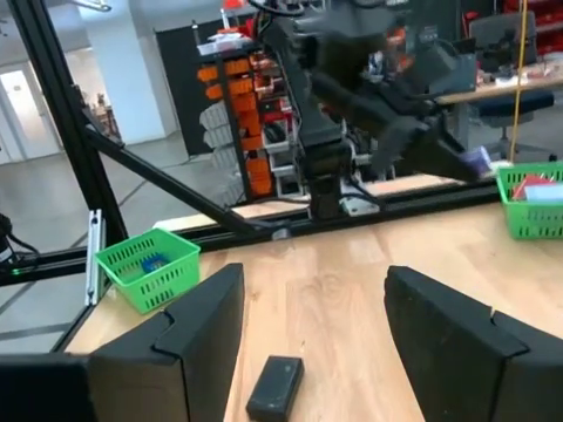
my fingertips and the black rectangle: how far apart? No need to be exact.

I estimate 10 inches.

